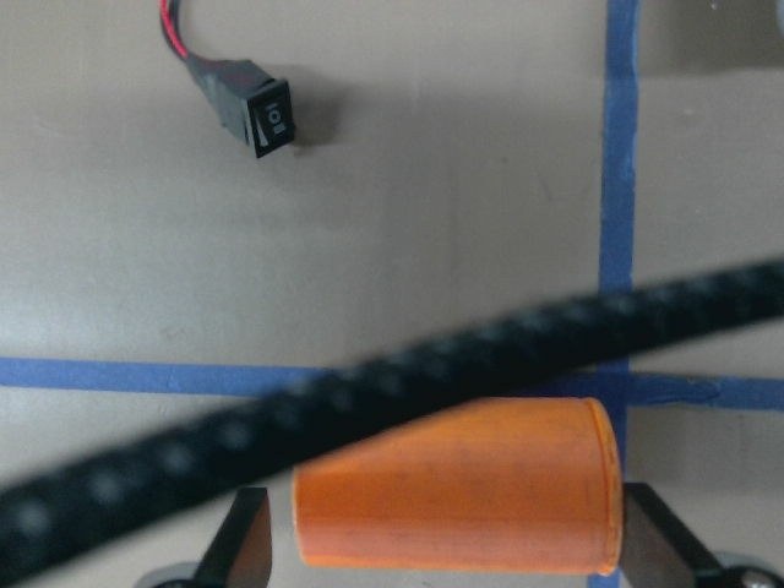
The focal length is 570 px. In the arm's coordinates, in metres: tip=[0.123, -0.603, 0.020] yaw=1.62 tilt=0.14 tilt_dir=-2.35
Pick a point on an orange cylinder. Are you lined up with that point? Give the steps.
Orange cylinder: pixel (455, 485)
Going straight down, the gripper lands at: (439, 499)
Gap right in the picture ≈ 0.004 m
Gap up in the picture ≈ 0.010 m
Picture right, in the arm's axes = (cos(yaw), sin(yaw)) = (cos(1.62), sin(1.62)) = (-0.049, 0.999)
Picture up, in the arm's axes = (-sin(yaw), cos(yaw)) = (-0.999, -0.049)
Move = gap right × picture right + gap up × picture up = 0.004 × (-0.049, 0.999) + 0.010 × (-0.999, -0.049) = (-0.010, 0.004) m
Target = tip + move = (0.123, -0.603) + (-0.010, 0.004) = (0.113, -0.599) m
Distance to move = √((-0.010)² + 0.004²) = 0.011 m
Lined up (within 0.02 m)? 0.011 < 0.02, so yes
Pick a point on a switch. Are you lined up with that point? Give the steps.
Switch: pixel (263, 115)
Going straight down, the gripper lands at: (439, 499)
Gap right in the picture ≈ -0.049 m
Gap up in the picture ≈ 0.110 m
Picture right, in the arm's axes = (cos(yaw), sin(yaw)) = (cos(1.62), sin(1.62)) = (-0.049, 0.999)
Picture up, in the arm's axes = (-sin(yaw), cos(yaw)) = (-0.999, -0.049)
Move = gap right × picture right + gap up × picture up = -0.049 × (-0.049, 0.999) + 0.110 × (-0.999, -0.049) = (-0.107, -0.054) m
Target = tip + move = (0.123, -0.603) + (-0.107, -0.054) = (0.016, -0.657) m
Distance to move = √((-0.107)² + (-0.054)²) = 0.120 m
Lined up (within 0.02 m)? 0.120 ≥ 0.02, so no
